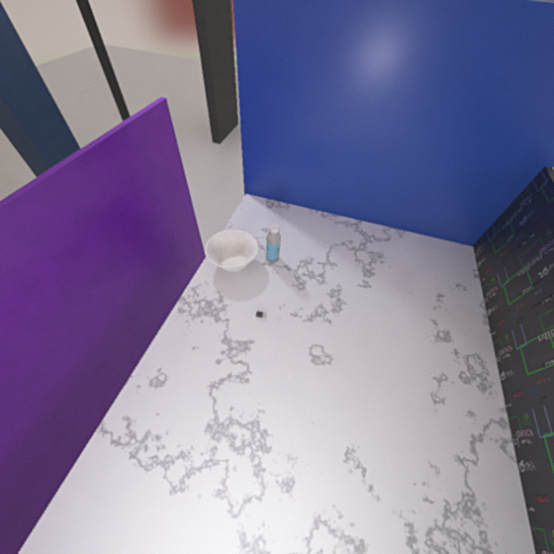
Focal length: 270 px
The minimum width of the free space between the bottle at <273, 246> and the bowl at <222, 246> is 1.0 inches.
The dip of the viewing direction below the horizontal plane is 53°.
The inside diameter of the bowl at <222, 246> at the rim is 6.0 inches.
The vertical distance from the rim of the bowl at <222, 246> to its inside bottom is 2.5 inches.
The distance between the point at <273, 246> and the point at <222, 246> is 6.9 inches.
